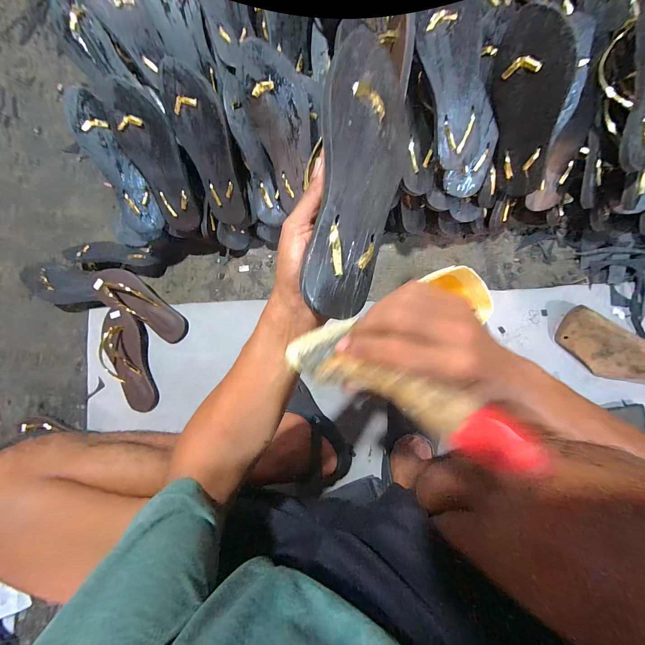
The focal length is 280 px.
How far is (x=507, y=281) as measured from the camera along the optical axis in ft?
1.883

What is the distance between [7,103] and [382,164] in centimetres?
113.8

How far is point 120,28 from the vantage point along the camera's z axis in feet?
1.655

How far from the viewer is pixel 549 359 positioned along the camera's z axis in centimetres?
54.9

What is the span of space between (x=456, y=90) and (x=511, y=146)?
0.133 m

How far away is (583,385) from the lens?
54.1cm

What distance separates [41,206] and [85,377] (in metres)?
0.469

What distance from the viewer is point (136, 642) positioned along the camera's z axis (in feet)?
0.533

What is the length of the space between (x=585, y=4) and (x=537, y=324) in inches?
19.10

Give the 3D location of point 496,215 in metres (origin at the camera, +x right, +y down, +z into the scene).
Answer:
(0.337, -0.208, 0.538)

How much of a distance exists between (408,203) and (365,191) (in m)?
0.347

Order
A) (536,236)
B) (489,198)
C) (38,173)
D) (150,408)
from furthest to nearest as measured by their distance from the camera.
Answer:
1. (38,173)
2. (150,408)
3. (536,236)
4. (489,198)

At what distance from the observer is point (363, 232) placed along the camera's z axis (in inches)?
9.76

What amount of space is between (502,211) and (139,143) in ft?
2.219

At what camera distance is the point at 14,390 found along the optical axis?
2.302 ft

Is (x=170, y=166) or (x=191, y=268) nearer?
(x=170, y=166)

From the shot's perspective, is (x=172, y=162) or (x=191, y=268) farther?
(x=191, y=268)

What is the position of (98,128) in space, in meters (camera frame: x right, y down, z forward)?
(-0.393, -0.339, 0.488)

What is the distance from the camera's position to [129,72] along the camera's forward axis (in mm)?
549

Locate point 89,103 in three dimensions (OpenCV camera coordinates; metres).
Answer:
(-0.396, -0.372, 0.473)

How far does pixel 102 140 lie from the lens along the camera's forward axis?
0.497 meters

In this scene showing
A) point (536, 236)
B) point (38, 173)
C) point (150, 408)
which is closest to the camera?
point (536, 236)
